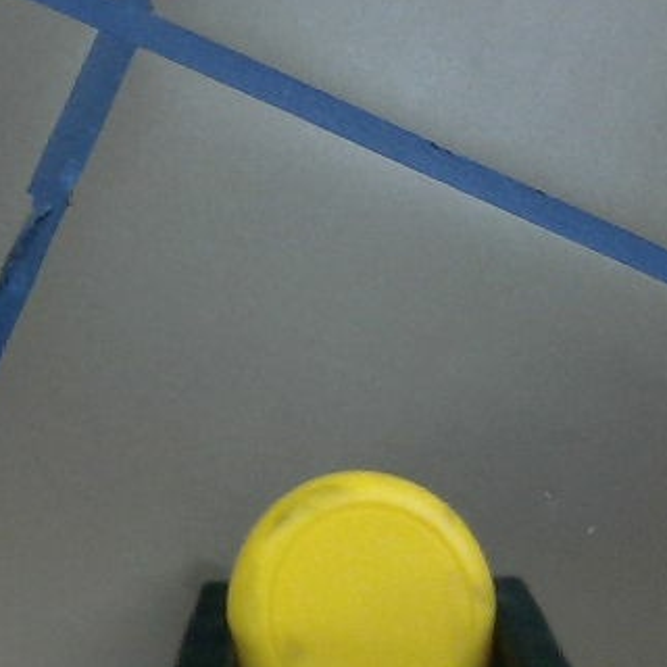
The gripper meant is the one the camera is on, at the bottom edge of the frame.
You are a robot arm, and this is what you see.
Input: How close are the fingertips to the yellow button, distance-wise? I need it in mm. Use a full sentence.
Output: The Euclidean distance from the gripper fingertips to the yellow button is 24mm.
